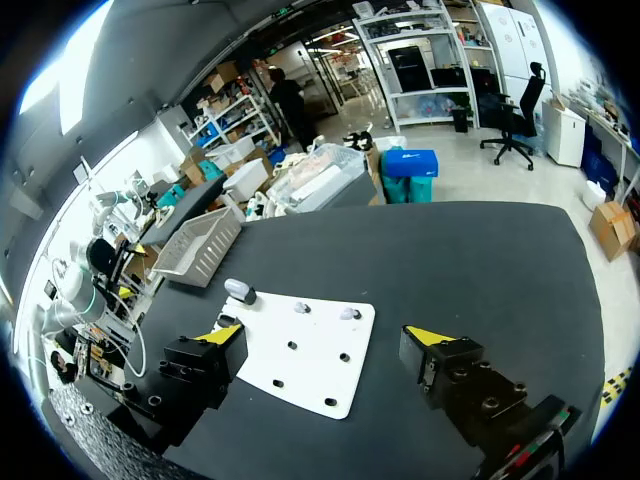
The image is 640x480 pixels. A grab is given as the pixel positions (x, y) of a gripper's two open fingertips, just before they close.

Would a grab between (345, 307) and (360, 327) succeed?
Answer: Yes

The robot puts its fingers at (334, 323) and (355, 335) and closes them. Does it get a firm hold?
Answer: No

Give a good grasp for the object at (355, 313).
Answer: [[335, 321], [370, 312]]

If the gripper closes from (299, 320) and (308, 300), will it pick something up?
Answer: Yes

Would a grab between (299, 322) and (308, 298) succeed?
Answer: Yes

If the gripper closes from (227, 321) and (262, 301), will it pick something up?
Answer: No

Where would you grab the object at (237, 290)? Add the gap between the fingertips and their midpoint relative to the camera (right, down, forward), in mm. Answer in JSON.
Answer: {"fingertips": [[238, 305], [247, 283]], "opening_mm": 47, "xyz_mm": [-144, 77, 350]}

